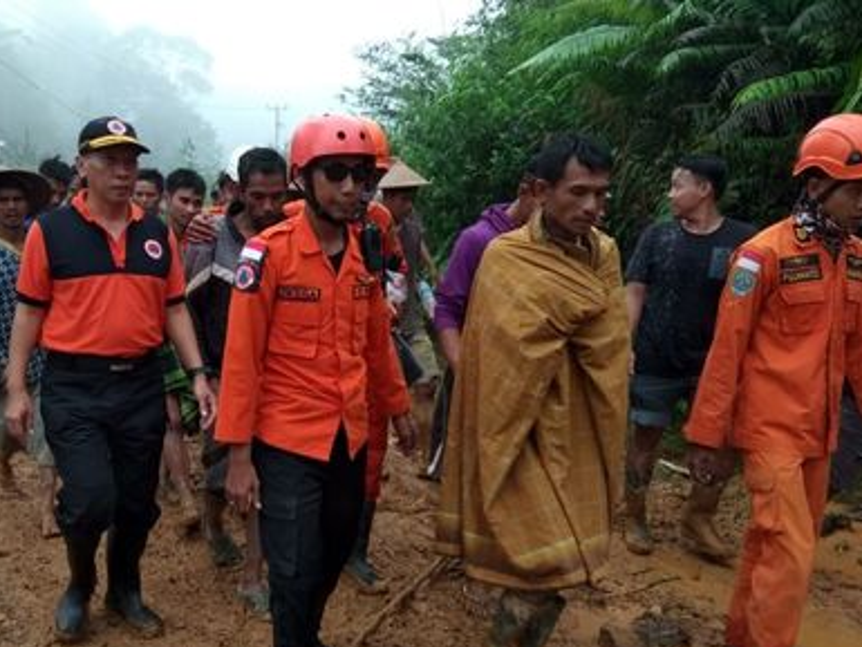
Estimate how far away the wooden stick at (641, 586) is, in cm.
458.2
